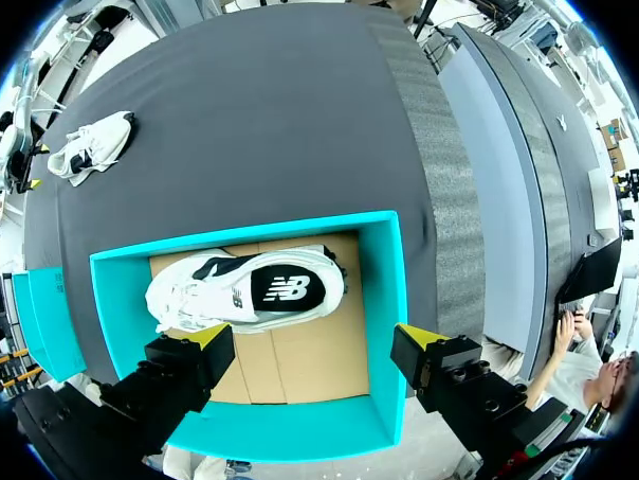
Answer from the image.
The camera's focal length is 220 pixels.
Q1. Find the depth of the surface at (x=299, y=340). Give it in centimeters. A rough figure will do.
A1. approx. 32cm

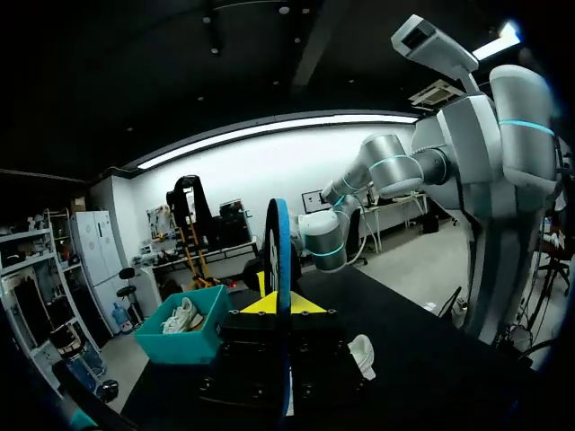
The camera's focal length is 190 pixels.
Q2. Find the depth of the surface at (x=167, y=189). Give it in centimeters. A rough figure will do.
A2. approx. 302cm

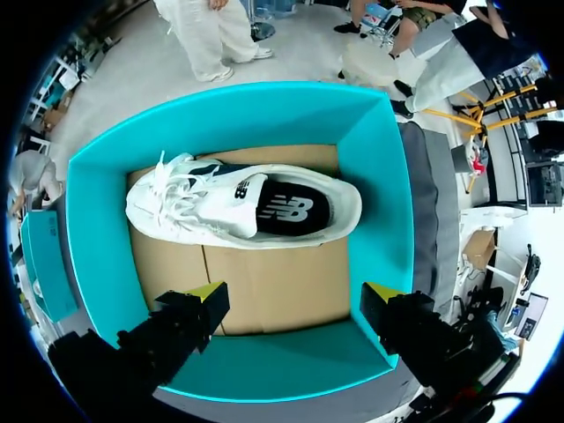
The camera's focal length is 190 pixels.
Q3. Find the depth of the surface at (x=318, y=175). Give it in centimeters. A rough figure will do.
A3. approx. 17cm

